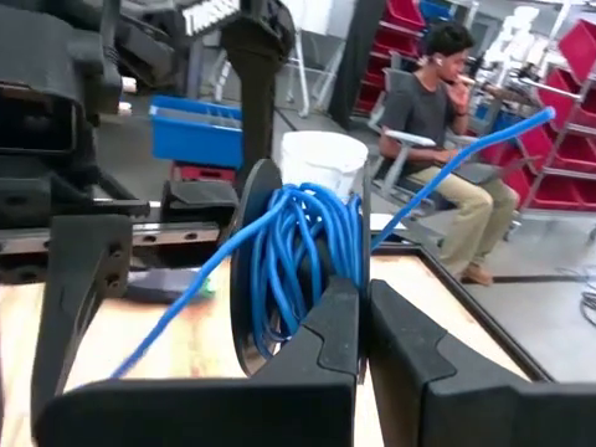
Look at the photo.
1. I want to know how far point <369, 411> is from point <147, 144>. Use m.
2.793
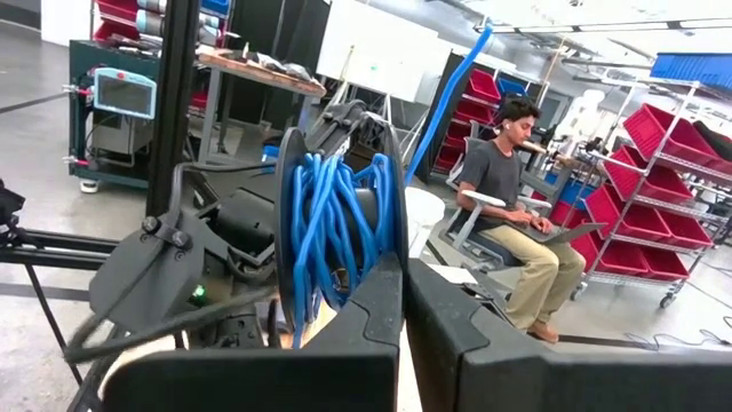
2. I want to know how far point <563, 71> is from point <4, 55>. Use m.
7.031
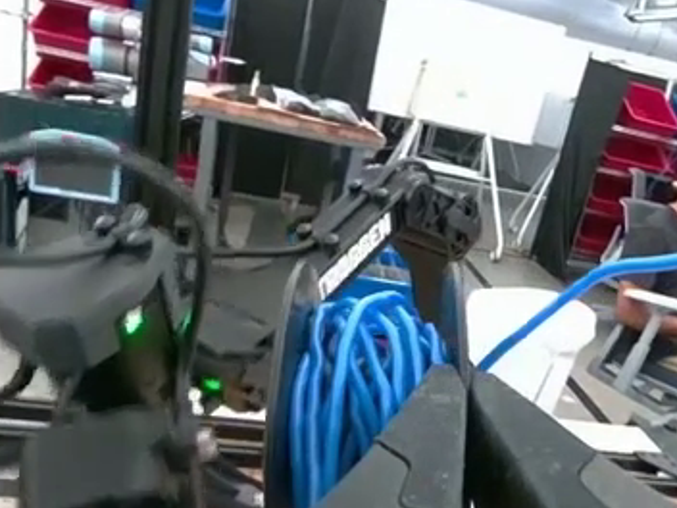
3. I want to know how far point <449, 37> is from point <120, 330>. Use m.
4.709
